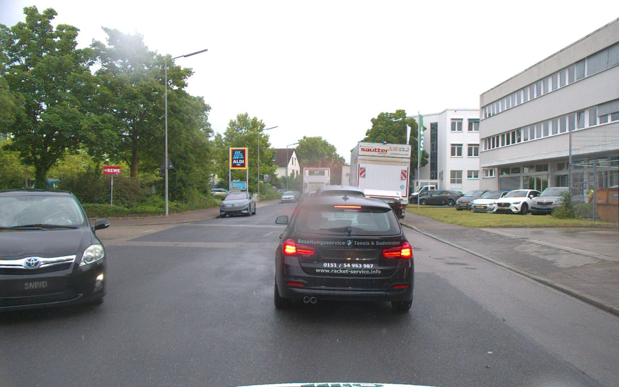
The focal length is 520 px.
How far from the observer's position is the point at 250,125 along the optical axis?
74059 mm

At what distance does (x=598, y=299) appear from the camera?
8023mm

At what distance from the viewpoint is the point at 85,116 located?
26164 millimetres

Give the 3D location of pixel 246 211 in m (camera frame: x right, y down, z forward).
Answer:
(-4.20, 1.26, 32.21)

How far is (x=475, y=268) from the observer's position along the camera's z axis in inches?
430

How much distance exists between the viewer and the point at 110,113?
29.2 metres

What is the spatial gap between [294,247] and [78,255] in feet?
9.03

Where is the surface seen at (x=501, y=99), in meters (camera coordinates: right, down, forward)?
(20.55, -9.50, 57.33)

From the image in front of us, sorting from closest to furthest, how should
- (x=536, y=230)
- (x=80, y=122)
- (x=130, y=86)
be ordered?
1. (x=536, y=230)
2. (x=80, y=122)
3. (x=130, y=86)

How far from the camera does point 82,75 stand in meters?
27.4

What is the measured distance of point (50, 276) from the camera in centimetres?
616

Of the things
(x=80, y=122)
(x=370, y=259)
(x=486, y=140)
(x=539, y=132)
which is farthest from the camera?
(x=486, y=140)

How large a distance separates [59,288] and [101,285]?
591mm

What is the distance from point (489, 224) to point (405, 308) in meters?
16.9

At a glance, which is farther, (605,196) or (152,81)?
(152,81)

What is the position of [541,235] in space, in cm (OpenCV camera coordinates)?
(752, 144, 1723)

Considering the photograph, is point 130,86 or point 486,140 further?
point 486,140

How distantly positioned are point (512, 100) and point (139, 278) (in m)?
52.4

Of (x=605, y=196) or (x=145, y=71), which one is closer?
(x=605, y=196)

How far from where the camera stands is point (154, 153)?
33.8m

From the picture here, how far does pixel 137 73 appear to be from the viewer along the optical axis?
97.3 feet

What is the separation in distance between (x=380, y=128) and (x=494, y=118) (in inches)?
909

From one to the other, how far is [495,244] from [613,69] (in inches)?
1038
